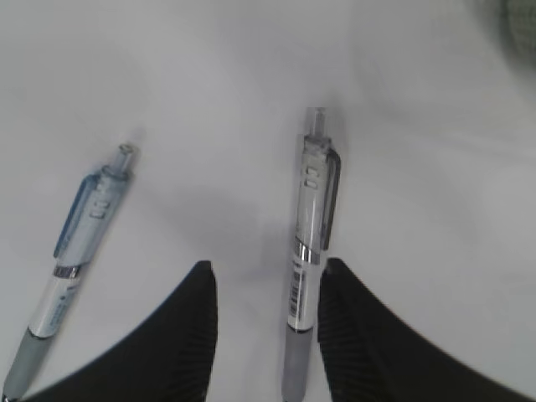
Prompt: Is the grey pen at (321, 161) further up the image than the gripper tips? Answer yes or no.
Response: Yes.

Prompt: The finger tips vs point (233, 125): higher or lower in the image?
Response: Lower.

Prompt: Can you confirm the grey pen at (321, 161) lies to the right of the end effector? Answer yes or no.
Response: Yes.

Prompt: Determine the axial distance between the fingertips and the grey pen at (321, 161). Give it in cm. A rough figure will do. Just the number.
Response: 5

